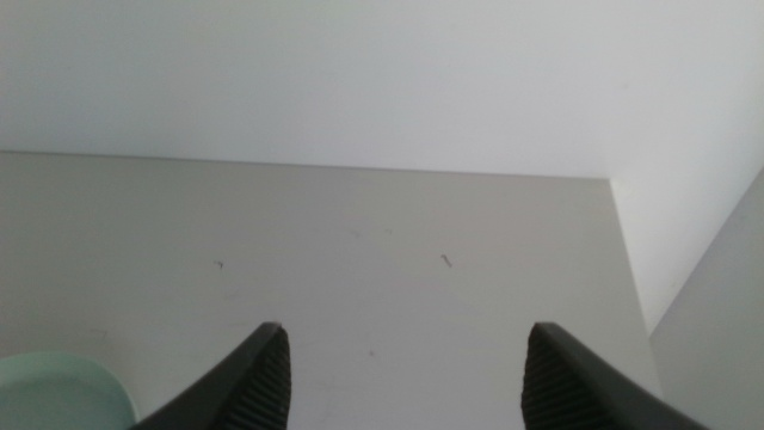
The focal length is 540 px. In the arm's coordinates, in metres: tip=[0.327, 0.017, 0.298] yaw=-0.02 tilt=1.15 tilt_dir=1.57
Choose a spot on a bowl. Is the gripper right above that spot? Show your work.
Bowl: pixel (54, 388)
Where the gripper would land: below the image
Gap right in the image ≈ -0.275 m
Gap up in the image ≈ 0.142 m
Image right, in the arm's axes = (cos(yaw), sin(yaw)) = (cos(-0.02), sin(-0.02)) = (1.000, -0.020)
Image up, in the arm's axes = (-sin(yaw), cos(yaw)) = (0.020, 1.000)
Move = gap right * image right + gap up * image up = -0.275 * (1.000, -0.020) + 0.142 * (0.020, 1.000) = (-0.272, 0.147) m
Target = tip + move = (0.327, 0.017) + (-0.272, 0.147) = (0.055, 0.164) m
Length of the move = sqrt((-0.272)^2 + 0.147^2) = 0.309 m
Lined up (within 0.02 m)? 0.309 >= 0.02, so no
